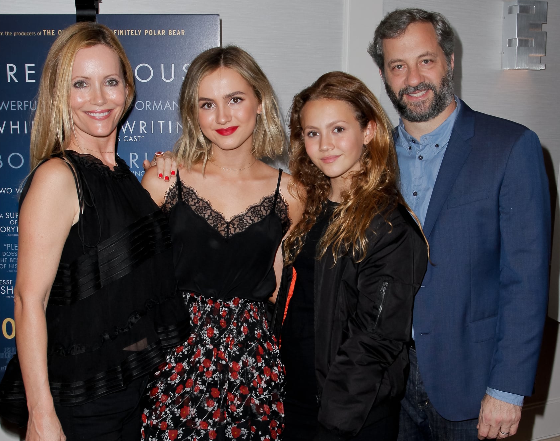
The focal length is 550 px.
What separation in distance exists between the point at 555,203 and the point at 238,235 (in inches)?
88.6

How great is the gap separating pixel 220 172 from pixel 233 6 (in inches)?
39.2

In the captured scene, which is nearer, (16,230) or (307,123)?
(307,123)

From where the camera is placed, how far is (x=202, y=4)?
2582mm

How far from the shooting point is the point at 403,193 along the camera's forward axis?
6.54 feet

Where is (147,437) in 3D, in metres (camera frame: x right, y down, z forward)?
(-0.42, 0.69, 1.75)

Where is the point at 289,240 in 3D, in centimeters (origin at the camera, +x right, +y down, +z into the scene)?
(3, 7, 188)

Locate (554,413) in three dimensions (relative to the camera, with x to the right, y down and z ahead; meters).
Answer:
(1.74, 1.22, 3.43)

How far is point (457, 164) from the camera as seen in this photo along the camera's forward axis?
1.85 m

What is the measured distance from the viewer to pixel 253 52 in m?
2.69

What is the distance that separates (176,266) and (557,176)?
227 centimetres

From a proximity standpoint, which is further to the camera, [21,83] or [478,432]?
[21,83]

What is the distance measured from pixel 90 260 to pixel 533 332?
1.41 metres

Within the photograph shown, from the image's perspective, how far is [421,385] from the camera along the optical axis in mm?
1925

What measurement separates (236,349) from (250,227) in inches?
16.6

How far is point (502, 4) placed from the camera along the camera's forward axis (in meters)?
3.11

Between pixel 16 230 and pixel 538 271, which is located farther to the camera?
pixel 16 230

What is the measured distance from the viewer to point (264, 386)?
72.2 inches

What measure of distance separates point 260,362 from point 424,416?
655 millimetres

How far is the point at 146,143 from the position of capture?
7.73 ft

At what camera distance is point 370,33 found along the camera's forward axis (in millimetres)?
2801
